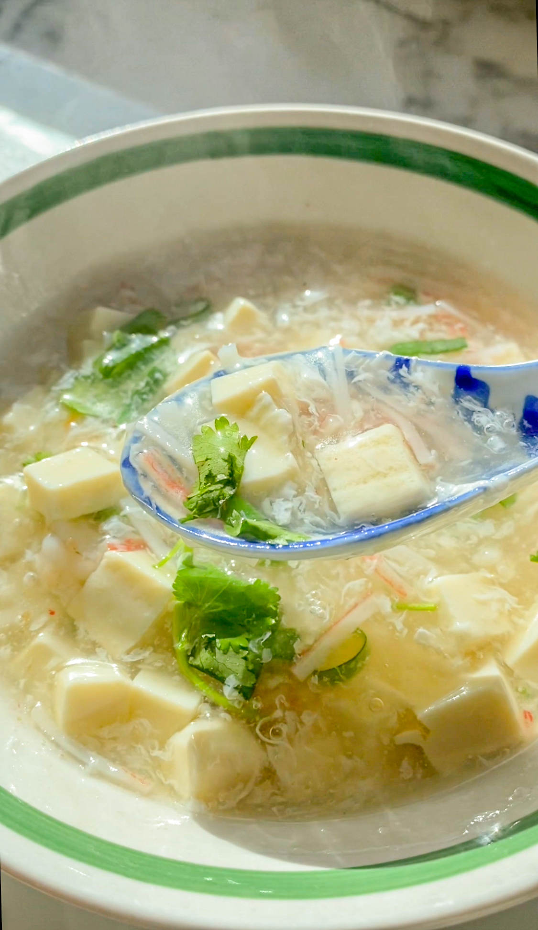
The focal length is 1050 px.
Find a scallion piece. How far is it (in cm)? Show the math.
Position in the image: (428, 347)
Endpoints: (388, 350), (466, 344)
Size in pixels = √((466 − 388)² + (350 − 344)²) = 78 px
True size ≈ 2.2 cm
Depth = focal length × true size ÷ size in pixels = 1050 × 2.2 ÷ 78 = 29.6 cm
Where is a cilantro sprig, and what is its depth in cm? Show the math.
Position in the image: (227, 630)
Endpoints: (190, 554), (251, 714)
Size in pixels = √((251 − 190)² + (714 − 554)²) = 171 px
True size ≈ 3.9 cm
Depth = focal length × true size ÷ size in pixels = 1050 × 3.9 ÷ 171 = 23.9 cm
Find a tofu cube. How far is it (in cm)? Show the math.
Position in the image: (472, 720)
Endpoints: (427, 756), (511, 690)
Size in pixels = √((511 − 427)² + (756 − 690)²) = 107 px
True size ≈ 2.3 cm
Depth = focal length × true size ÷ size in pixels = 1050 × 2.3 ÷ 107 = 22.6 cm
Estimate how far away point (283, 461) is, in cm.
23.0
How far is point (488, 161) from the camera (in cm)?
28.6
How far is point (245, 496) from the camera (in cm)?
23.0
